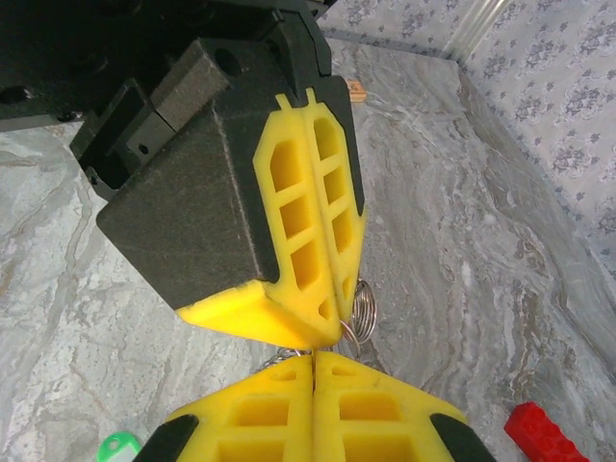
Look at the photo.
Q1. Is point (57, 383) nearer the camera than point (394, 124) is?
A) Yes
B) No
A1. A)

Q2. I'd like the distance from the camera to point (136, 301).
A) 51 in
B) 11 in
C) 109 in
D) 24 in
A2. B)

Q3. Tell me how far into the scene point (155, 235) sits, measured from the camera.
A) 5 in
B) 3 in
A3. B)

